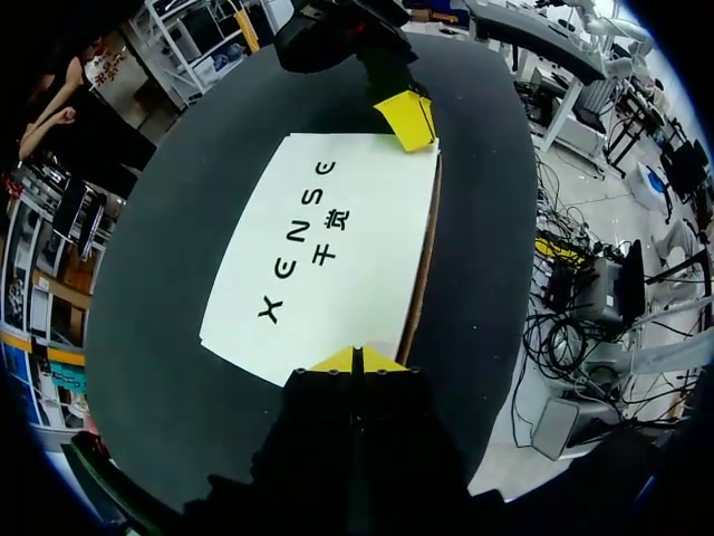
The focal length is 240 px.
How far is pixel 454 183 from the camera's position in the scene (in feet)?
0.654

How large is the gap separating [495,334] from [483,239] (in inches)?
3.11

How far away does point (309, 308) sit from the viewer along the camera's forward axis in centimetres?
12.3

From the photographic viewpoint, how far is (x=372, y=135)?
6.70 inches

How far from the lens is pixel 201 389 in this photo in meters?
0.170

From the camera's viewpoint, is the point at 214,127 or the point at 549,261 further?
the point at 549,261

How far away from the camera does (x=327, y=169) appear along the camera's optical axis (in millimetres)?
155

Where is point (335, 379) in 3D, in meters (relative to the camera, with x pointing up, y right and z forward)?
(-0.043, -0.009, 0.079)

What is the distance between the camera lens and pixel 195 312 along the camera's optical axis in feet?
0.642

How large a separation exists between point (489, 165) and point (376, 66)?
0.157 m

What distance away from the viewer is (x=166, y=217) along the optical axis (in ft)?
0.818

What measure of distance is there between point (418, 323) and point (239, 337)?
0.124m

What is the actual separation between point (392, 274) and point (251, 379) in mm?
151

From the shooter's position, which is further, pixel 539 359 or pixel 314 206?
pixel 539 359

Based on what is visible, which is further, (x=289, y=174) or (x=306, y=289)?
(x=289, y=174)

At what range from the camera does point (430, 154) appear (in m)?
0.154

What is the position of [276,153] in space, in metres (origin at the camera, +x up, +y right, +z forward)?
(0.099, -0.075, 0.189)

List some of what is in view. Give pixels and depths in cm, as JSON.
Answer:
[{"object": "box lid", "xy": [324, 252], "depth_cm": 13.2}]
